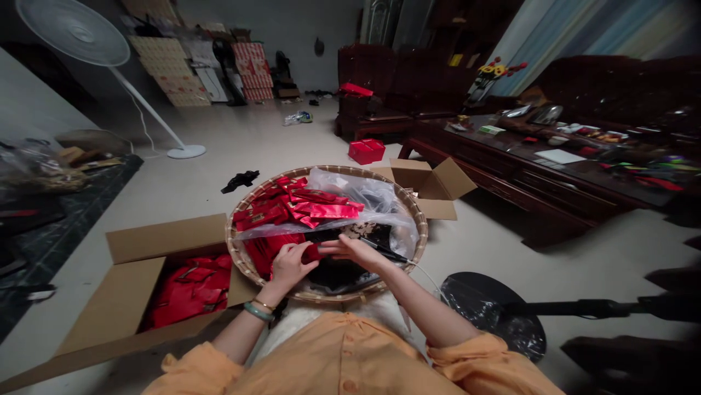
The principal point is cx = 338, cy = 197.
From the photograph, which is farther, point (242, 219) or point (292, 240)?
point (242, 219)

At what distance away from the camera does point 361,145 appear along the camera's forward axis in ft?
5.551

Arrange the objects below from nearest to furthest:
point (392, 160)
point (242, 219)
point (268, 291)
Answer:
1. point (268, 291)
2. point (242, 219)
3. point (392, 160)

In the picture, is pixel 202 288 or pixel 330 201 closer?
pixel 330 201

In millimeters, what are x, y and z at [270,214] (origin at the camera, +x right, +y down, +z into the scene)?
(-222, 73, 556)

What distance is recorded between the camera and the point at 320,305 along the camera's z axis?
0.468m

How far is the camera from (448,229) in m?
1.185

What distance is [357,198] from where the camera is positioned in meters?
0.603

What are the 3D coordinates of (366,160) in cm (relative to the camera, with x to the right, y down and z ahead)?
(28.5, -48.9, 173.0)

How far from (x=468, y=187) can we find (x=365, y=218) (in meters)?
0.726

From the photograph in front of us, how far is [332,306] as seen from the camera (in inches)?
19.15

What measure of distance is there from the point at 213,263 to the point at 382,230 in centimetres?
70.5

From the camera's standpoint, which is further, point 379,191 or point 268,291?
point 379,191

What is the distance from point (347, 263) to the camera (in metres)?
0.490

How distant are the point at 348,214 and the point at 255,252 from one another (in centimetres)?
31.6

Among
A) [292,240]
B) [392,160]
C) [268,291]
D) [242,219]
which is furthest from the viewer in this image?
[392,160]

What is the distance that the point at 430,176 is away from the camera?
3.924 feet

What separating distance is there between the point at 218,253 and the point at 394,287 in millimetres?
761

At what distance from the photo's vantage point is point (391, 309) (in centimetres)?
46.5

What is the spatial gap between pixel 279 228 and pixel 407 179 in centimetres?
128.3

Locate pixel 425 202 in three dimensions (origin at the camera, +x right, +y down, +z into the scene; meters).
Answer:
(0.484, 0.041, 0.944)

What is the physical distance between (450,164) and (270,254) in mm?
1148

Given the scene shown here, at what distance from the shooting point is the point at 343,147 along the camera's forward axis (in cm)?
203.5
